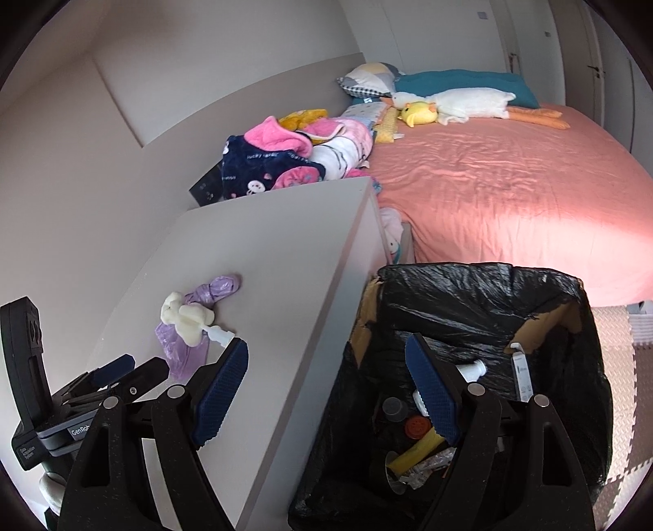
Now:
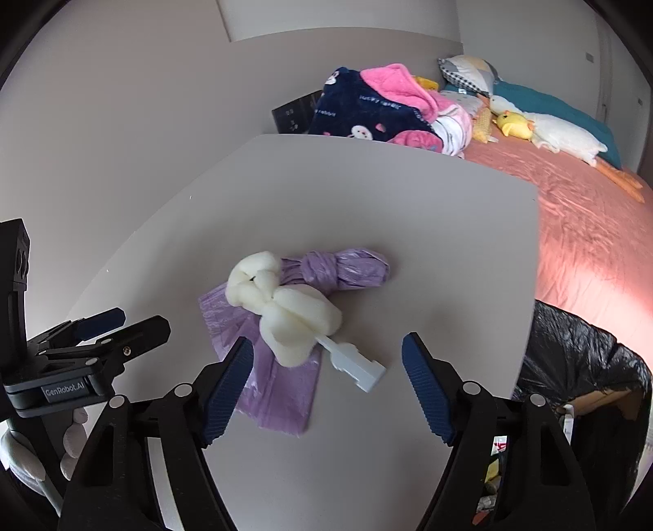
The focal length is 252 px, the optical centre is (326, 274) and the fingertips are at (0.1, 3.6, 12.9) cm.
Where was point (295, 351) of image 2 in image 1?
[193, 336]
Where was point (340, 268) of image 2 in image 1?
[211, 289]
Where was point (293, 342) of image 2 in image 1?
[189, 331]
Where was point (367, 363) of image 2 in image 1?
[224, 333]
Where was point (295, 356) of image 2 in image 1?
[194, 339]
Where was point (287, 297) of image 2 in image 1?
[182, 310]
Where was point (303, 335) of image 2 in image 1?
[193, 327]
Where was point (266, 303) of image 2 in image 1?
[174, 316]
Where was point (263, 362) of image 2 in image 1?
[181, 347]
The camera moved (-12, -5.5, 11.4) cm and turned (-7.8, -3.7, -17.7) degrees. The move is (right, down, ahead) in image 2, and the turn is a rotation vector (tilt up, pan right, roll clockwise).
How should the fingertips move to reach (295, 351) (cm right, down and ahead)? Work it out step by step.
Match in image 1: (193, 336)
Lens distortion: significant, but it mostly cancels in the depth
Corrected for the turn = (193, 336) rotated by (7.8, 3.7, 17.7) degrees = (208, 261)
Parallax in y = 261 - 351 = -90 px
Pixels from centre = 261 - 274 = -13 px
Depth = (focal length * move down - pixels from centre * move ahead) / parallax = (252 * (-5.5) - (-13) * 11.4) / (-90) = (-1386 - (-148.2)) / (-90) = -1237.8 / (-90) = 13.8 cm
Right of the camera ~ -1.8 cm
Down from the camera ~ 4.4 cm
From the fingertips = (right, down, depth) - fingertips = (-1.8, 4.4, 13.8) - (0.1, 3.6, 12.9) = (-1.9, 0.8, 0.9) cm
Between the fingers? maybe
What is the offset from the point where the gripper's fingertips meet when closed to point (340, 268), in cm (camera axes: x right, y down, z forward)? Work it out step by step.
Match in image 1: (211, 289)
Lens distortion: too large to triangulate
Depth by eye ~ 16.6 cm
Right of the camera = (x - centre x) * depth / focal length = (340 - 326) * 16.6 / 252 = 0.9 cm
Down from the camera = (y - centre y) * depth / focal length = (268 - 274) * 16.6 / 252 = -0.4 cm
From the fingertips = (right, down, depth) - fingertips = (0.9, -0.4, 16.6) - (0.1, 3.6, 12.9) = (0.8, -4.0, 3.7) cm
Between the fingers? no
